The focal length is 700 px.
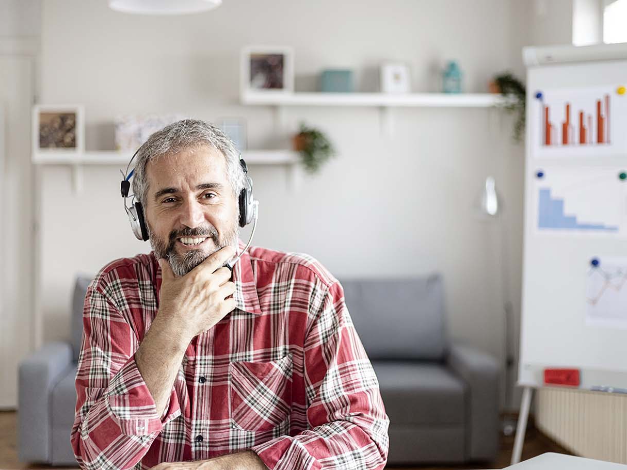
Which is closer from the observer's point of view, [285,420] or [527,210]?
[285,420]

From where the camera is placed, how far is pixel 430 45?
13.2ft

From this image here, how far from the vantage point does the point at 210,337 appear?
1417 millimetres

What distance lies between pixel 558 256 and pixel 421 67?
1737 millimetres

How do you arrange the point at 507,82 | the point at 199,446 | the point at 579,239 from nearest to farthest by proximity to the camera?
the point at 199,446
the point at 579,239
the point at 507,82

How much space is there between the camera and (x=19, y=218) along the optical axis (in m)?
4.23

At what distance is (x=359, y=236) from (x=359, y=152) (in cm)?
49

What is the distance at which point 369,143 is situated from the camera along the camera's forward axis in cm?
402

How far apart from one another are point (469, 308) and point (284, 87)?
65.6 inches

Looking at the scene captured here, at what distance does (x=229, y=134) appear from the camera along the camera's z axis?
12.9ft

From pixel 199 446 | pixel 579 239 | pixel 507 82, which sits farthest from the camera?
pixel 507 82

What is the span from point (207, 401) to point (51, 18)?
3.26m

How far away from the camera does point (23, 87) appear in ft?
13.8

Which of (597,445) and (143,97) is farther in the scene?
(143,97)

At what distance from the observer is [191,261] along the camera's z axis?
4.49ft

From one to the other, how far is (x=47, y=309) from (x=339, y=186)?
181 cm

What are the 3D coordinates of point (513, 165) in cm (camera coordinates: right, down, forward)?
(117, -40, 405)

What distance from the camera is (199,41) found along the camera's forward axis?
3.98 meters

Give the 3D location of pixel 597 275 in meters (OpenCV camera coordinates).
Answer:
(1.04, 0.15, 2.55)

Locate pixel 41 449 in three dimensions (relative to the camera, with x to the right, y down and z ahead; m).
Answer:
(-1.24, 0.98, 3.19)

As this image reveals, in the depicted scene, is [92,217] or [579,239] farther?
[92,217]

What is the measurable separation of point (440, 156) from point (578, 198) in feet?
4.93

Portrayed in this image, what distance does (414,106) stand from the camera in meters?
3.98
